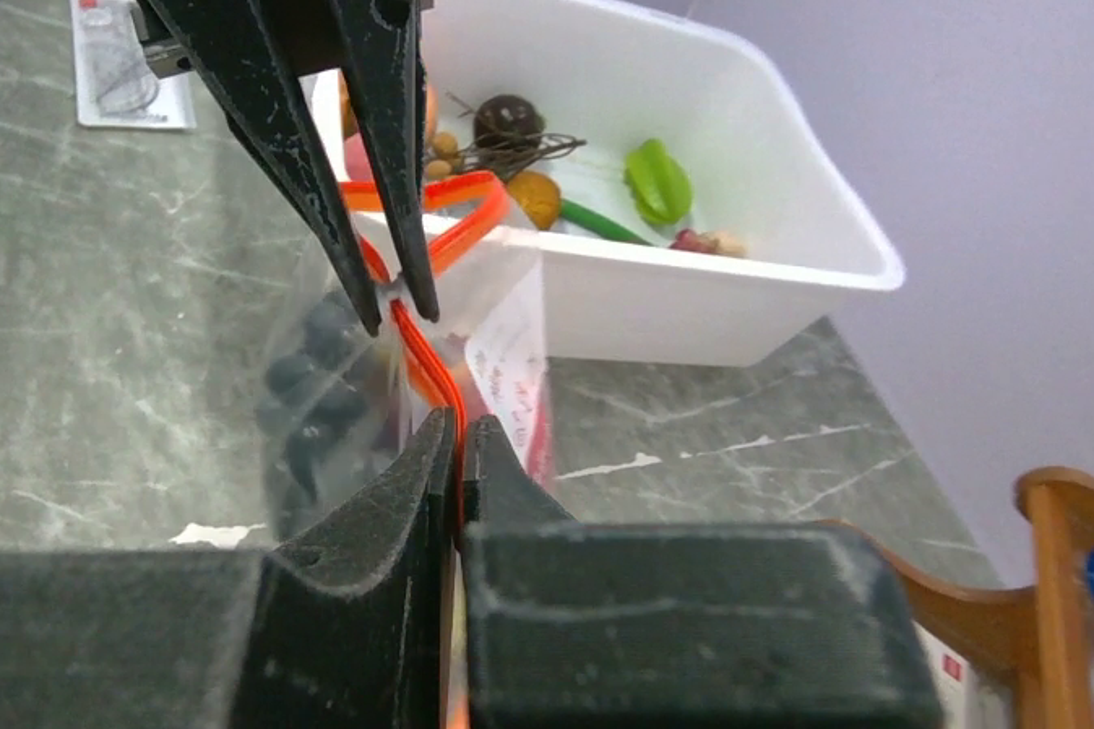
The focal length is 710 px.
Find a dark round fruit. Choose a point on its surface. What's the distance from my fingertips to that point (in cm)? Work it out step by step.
Where the fingertips would meet: at (466, 429), depth ~ 14.9 cm
Dark round fruit: at (507, 124), depth ~ 60.9 cm
Ahead = object depth - fingertip depth = 60.9 - 14.9 = 46.0 cm
Right of the fingertips ~ 1.8 cm
Down from the fingertips ~ -20.6 cm
Total distance = sqrt(ahead**2 + right**2 + down**2) = sqrt(46.0**2 + 1.8**2 + (-20.6)**2) = 50.4 cm
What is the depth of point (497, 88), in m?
0.636
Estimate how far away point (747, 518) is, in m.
0.512
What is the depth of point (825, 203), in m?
0.560
